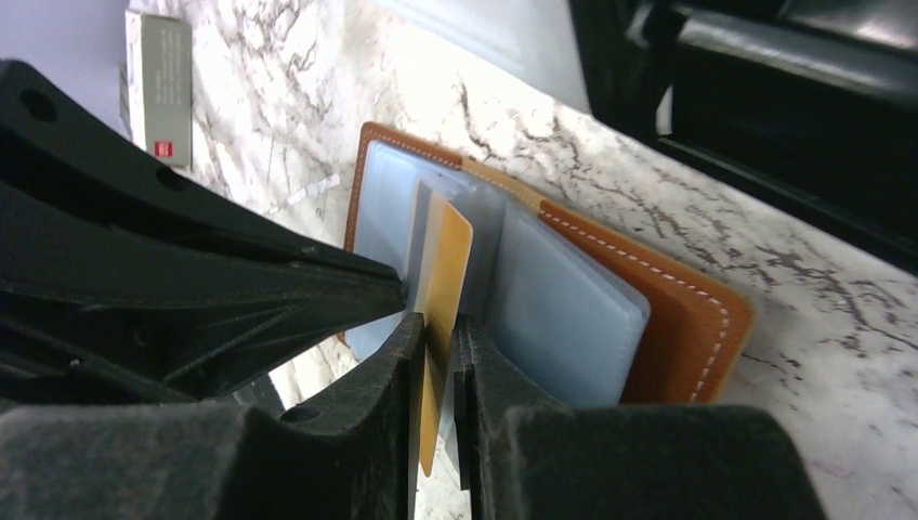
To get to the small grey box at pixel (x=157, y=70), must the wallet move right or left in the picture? left
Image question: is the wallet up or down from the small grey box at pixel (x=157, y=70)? down
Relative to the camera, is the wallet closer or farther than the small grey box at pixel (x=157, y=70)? closer
